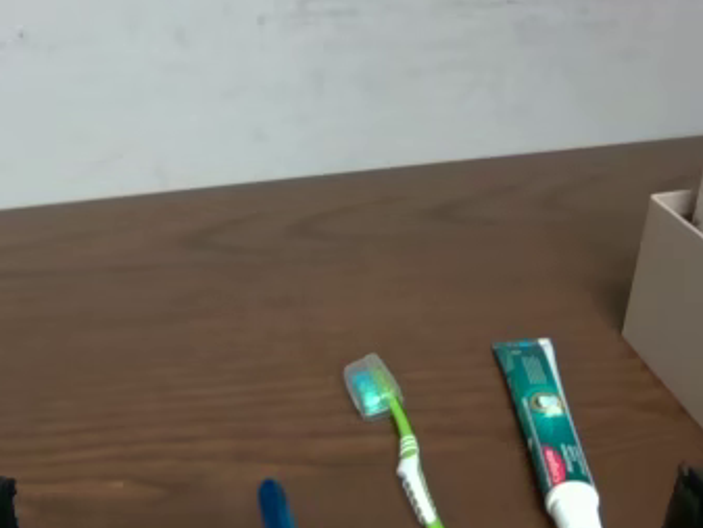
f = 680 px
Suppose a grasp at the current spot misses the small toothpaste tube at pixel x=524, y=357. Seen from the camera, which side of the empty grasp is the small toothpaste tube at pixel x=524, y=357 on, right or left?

right

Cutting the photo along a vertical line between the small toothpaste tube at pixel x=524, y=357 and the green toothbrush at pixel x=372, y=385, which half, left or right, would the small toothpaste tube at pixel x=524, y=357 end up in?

right

